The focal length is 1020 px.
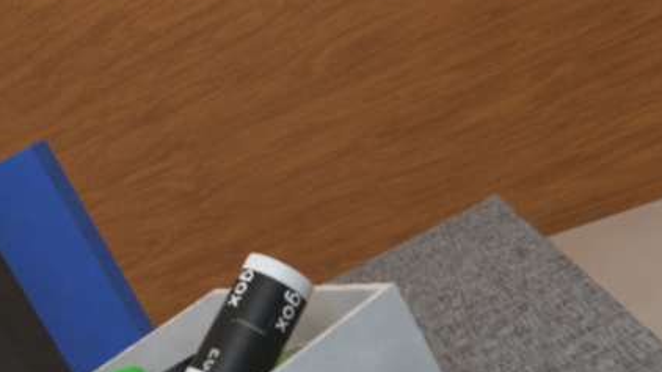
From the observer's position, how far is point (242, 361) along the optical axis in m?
0.86

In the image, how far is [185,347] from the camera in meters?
1.19

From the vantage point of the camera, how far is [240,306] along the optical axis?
87.8 cm

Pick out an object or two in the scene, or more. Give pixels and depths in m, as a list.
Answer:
- bottle [242, 339]: 0.866 m

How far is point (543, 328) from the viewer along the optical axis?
109.0 cm

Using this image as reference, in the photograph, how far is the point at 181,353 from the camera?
1185 millimetres

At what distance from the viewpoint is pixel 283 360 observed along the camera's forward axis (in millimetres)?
974

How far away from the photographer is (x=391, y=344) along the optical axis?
892mm

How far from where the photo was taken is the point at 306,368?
2.781ft
